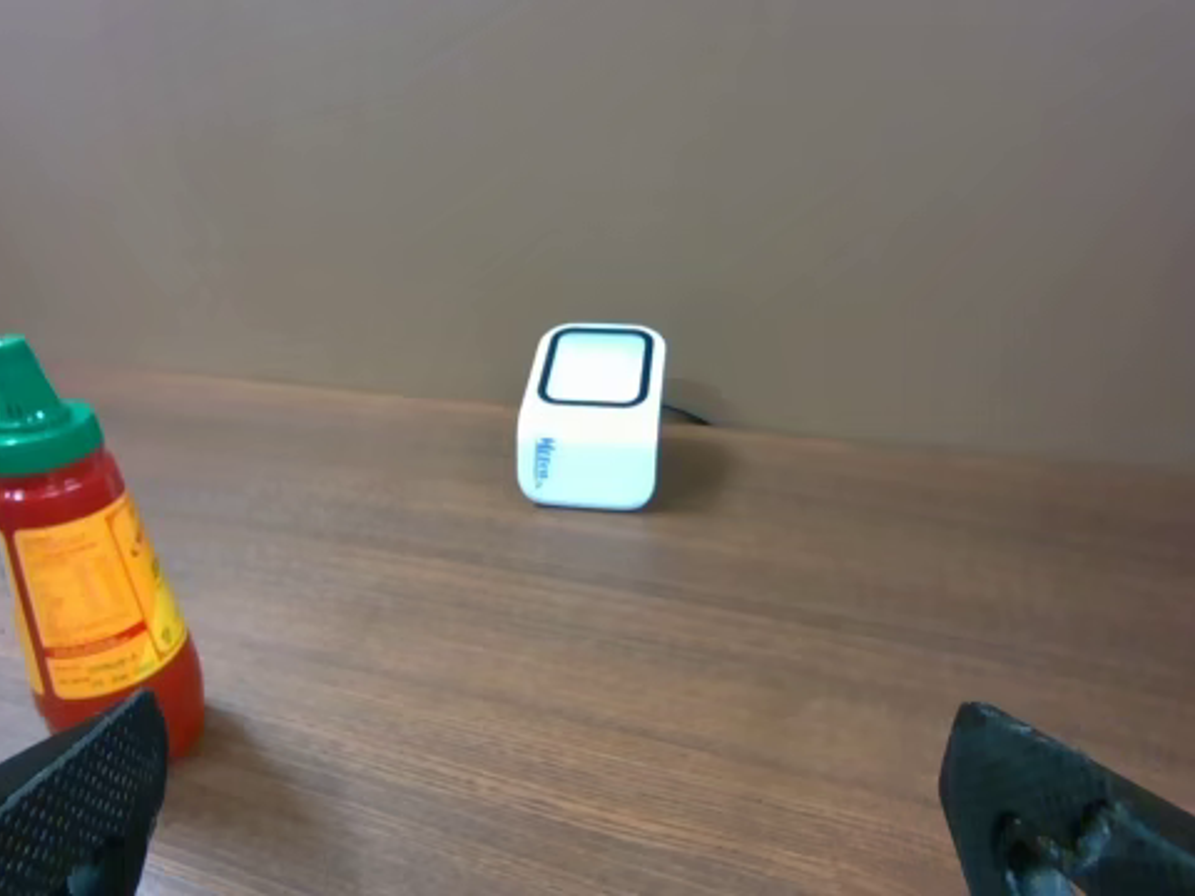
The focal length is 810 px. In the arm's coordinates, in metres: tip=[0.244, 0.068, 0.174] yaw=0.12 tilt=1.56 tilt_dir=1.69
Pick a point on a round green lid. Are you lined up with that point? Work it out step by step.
Round green lid: pixel (41, 434)
Where the gripper would land if it went straight down: below the image
Error right in the image ~ -0.179 m
Error up in the image ~ 0.180 m
Image right, in the arm's axes = (cos(yaw), sin(yaw)) = (cos(0.12), sin(0.12)) = (0.993, 0.120)
Image up, in the arm's axes = (-sin(yaw), cos(yaw)) = (-0.120, 0.993)
Move = error right * image right + error up * image up = -0.179 * (0.993, 0.120) + 0.180 * (-0.120, 0.993) = (-0.199, 0.157) m
Goal = tip + move = (0.244, 0.068) + (-0.199, 0.157) = (0.045, 0.225) m
Length of the move = sqrt((-0.199)**2 + 0.157**2) = 0.253 m
Lined up (within 0.02 m)? 0.253 >= 0.02, so no
